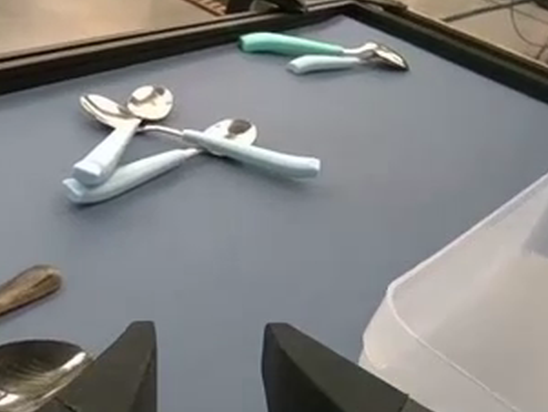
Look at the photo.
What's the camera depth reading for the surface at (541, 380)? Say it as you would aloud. thirty centimetres
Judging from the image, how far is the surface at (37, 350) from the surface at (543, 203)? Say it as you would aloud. thirty-one centimetres
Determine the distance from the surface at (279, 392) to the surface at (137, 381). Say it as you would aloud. three centimetres
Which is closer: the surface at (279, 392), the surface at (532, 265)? the surface at (279, 392)
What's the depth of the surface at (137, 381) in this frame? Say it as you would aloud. eight centimetres
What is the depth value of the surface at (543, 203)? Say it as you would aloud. thirty-eight centimetres
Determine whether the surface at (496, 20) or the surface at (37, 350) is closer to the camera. the surface at (37, 350)
